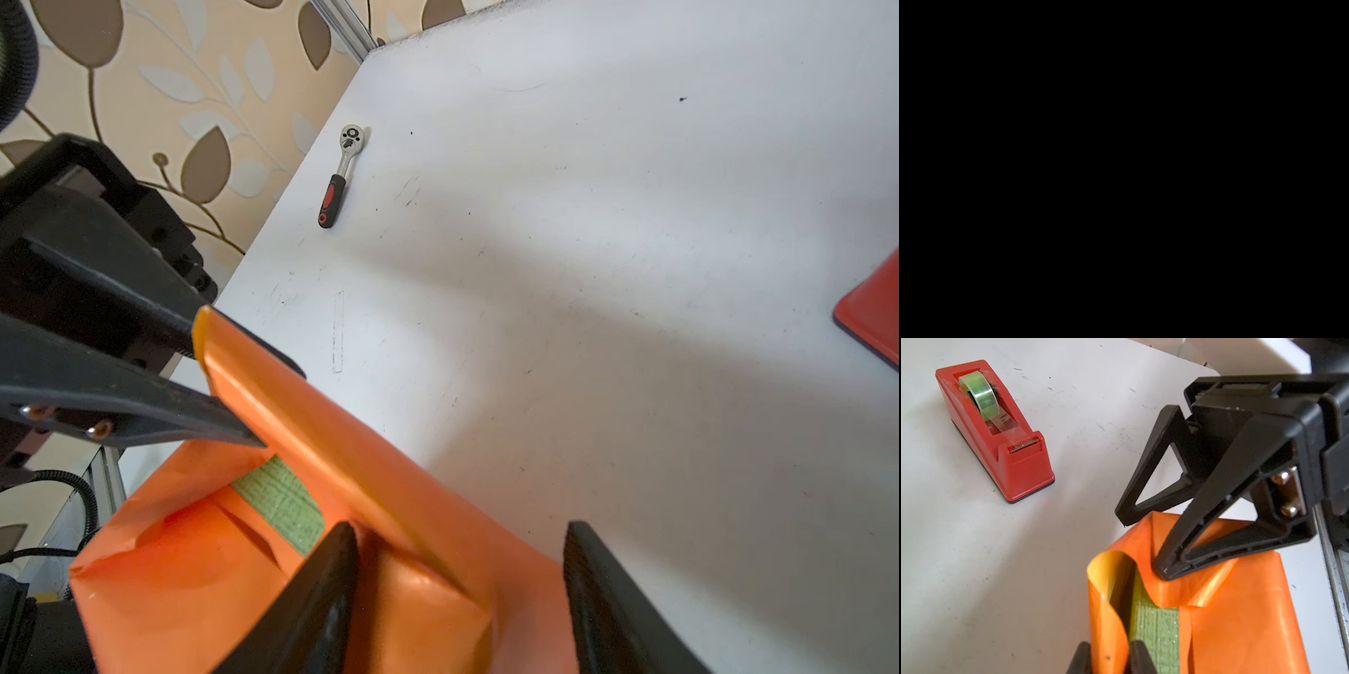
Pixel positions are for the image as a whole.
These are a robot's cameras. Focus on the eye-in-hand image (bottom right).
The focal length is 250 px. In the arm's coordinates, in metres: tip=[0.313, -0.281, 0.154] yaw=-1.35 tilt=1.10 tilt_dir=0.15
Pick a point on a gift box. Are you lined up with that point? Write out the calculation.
Gift box: at (1155, 630)
Where the gripper would land, going straight down: (1111, 657)
Gap right in the image ≈ 0.024 m
Gap up in the image ≈ 0.014 m
Image right, in the arm's axes = (cos(yaw), sin(yaw)) = (cos(-1.35), sin(-1.35)) = (0.219, -0.976)
Image up, in the arm's axes = (-sin(yaw), cos(yaw)) = (0.976, 0.219)
Move = gap right * image right + gap up * image up = 0.024 * (0.219, -0.976) + 0.014 * (0.976, 0.219) = (0.019, -0.020) m
Goal = tip + move = (0.313, -0.281) + (0.019, -0.020) = (0.332, -0.301) m
Length of the move = sqrt(0.019^2 + (-0.020)^2) = 0.028 m
Lined up (within 0.02 m)? 0.028 >= 0.02, so no
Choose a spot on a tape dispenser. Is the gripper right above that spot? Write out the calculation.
Tape dispenser: at (993, 430)
Where the gripper would land, going straight down: (1111, 657)
Gap right in the image ≈ -0.117 m
Gap up in the image ≈ 0.212 m
Image right, in the arm's axes = (cos(yaw), sin(yaw)) = (cos(-1.35), sin(-1.35)) = (0.219, -0.976)
Image up, in the arm's axes = (-sin(yaw), cos(yaw)) = (0.976, 0.219)
Move = gap right * image right + gap up * image up = -0.117 * (0.219, -0.976) + 0.212 * (0.976, 0.219) = (0.181, 0.161) m
Goal = tip + move = (0.313, -0.281) + (0.181, 0.161) = (0.494, -0.120) m
Length of the move = sqrt(0.181^2 + 0.161^2) = 0.242 m
Lined up (within 0.02 m)? 0.242 >= 0.02, so no
